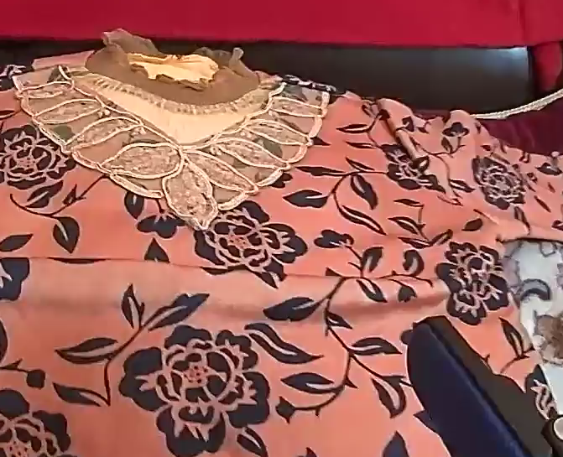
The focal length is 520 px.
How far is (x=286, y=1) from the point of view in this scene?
0.493 meters

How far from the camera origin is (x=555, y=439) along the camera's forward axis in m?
0.072

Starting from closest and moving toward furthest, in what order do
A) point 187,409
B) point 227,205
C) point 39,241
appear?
1. point 187,409
2. point 39,241
3. point 227,205

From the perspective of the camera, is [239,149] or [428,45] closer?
[239,149]

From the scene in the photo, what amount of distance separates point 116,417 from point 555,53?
2.164 feet

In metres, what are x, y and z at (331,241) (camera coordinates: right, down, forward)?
(0.032, 0.009, 0.330)

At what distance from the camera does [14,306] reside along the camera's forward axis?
0.242 meters

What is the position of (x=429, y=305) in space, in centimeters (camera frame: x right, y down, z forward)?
(9.3, 4.9, 31.1)

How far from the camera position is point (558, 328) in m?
0.354

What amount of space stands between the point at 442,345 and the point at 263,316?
0.175 m

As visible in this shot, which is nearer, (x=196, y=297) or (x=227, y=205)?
(x=196, y=297)

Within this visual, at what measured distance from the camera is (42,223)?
29.0 centimetres

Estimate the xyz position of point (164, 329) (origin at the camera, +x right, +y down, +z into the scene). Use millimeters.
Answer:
(-57, 52, 251)

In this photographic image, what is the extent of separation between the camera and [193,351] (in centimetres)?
25.0

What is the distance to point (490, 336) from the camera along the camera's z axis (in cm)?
31.6

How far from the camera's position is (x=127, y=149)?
13.00 inches

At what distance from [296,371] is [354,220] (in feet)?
0.415

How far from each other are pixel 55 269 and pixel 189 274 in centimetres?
7.0

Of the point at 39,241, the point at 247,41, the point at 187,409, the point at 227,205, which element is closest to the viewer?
the point at 187,409

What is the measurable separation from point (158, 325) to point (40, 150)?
168 mm

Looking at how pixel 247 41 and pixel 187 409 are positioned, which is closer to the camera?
pixel 187 409

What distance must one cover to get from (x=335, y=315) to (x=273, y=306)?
0.122 ft

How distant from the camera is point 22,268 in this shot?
0.803ft
